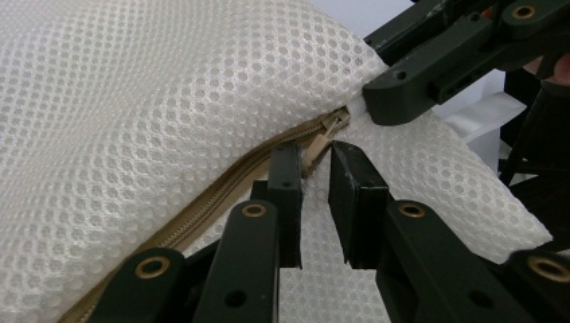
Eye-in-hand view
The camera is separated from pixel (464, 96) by 10.5 inches.
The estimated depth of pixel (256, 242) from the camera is 2.4 inches.
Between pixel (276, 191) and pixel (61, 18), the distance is 5.4 inches.
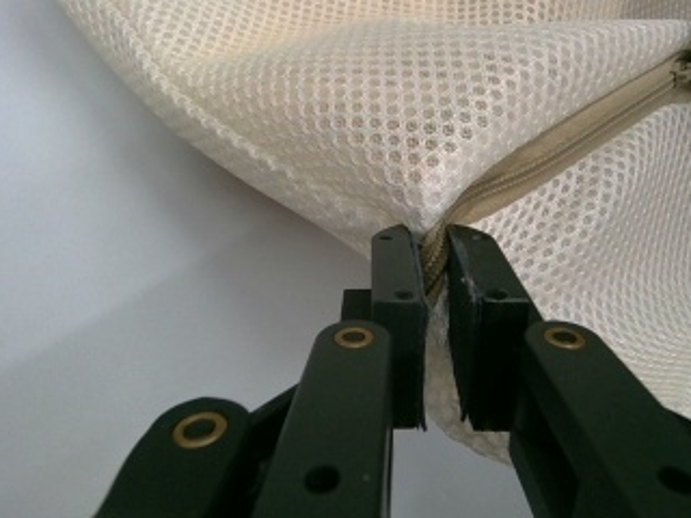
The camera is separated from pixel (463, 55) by 5.1 inches.
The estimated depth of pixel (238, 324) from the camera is 6.5 inches.
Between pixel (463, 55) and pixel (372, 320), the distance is 3.5 inches.
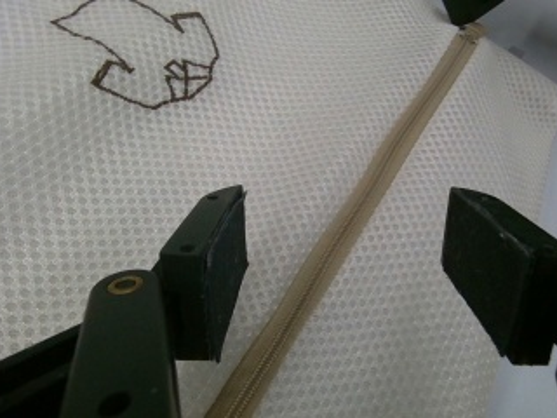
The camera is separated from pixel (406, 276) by 6.0 inches.
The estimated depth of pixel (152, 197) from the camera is 5.7 inches.
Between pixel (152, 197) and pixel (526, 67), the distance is 8.7 inches.
